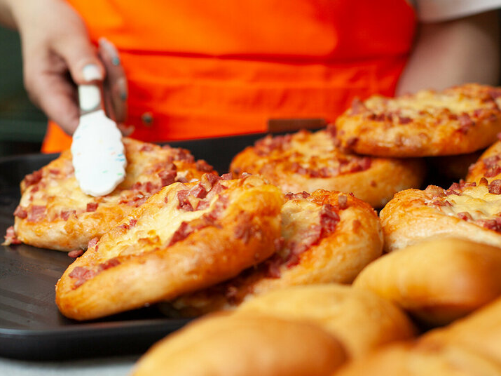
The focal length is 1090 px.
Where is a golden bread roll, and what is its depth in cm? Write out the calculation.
Location: (174, 246)
Endpoints: (57, 300), (283, 196)
Size in the image = √((283 - 57)² + (300 - 196)²) = 249 px
Actual size ≈ 12.5 cm
Depth = focal length × actual size / size in the image = 1090 × 12.5 / 249 = 54.7 cm
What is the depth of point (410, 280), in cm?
48.2
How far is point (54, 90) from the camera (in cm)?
87.2
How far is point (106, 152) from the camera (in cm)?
72.3
